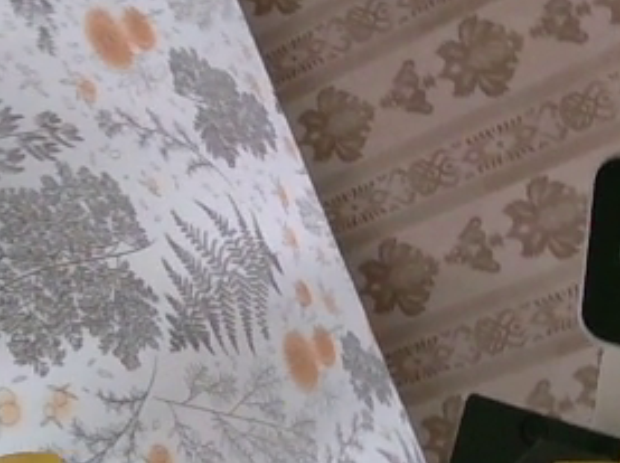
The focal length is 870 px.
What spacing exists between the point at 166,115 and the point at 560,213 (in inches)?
12.78

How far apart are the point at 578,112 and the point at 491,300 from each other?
0.17 m

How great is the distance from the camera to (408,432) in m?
0.69

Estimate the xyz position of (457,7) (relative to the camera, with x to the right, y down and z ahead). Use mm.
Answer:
(121, -183, 699)

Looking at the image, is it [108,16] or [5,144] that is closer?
[5,144]

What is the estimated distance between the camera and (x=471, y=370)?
0.73m

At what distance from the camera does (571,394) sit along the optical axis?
0.70 meters

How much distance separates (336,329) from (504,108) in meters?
0.22

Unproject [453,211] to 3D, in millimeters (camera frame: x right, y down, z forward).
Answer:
(119, -17, 719)

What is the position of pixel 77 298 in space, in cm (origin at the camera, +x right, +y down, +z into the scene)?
(-10.8, 3.1, 41.2)

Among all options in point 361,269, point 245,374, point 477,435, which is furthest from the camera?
point 361,269

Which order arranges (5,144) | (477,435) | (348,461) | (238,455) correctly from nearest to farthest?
(477,435) < (5,144) < (238,455) < (348,461)

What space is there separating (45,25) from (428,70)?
346mm

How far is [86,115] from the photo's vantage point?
0.47 metres

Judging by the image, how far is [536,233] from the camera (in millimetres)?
695

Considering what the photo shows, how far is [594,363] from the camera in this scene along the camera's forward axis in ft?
2.25

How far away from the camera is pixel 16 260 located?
387 millimetres

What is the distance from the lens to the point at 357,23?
73.4cm

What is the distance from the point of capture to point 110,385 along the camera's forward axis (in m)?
0.41

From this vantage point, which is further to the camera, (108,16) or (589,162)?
(589,162)

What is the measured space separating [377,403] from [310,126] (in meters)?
0.25

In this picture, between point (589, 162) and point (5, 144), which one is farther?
point (589, 162)

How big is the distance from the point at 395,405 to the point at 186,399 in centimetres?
26.8
